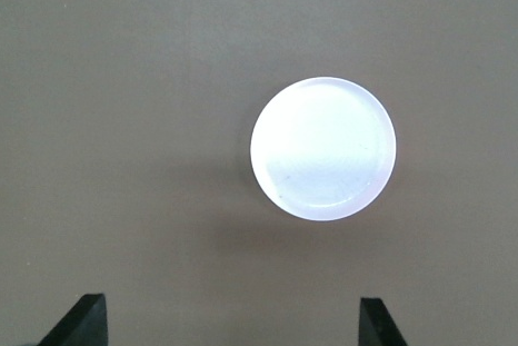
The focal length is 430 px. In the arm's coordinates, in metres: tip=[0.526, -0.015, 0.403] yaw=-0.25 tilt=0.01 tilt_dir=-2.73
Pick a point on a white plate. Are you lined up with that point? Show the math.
White plate: at (322, 144)
Spot straight below the gripper: (257, 159)
Error right in the image: about 0.085 m
Error up in the image: about 0.018 m
Image right, in the arm's axes = (cos(yaw), sin(yaw)) = (cos(-0.25), sin(-0.25)) = (0.969, -0.247)
Image up, in the arm's axes = (-sin(yaw), cos(yaw)) = (0.247, 0.969)
Move = error right * image right + error up * image up = 0.085 * (0.969, -0.247) + 0.018 * (0.247, 0.969) = (0.087, -0.004) m
Target = tip + move = (0.526, -0.015) + (0.087, -0.004) = (0.613, -0.019) m
Length of the move = sqrt(0.087^2 + (-0.004)^2) = 0.087 m
Lined up (within 0.02 m)? 0.087 >= 0.02, so no
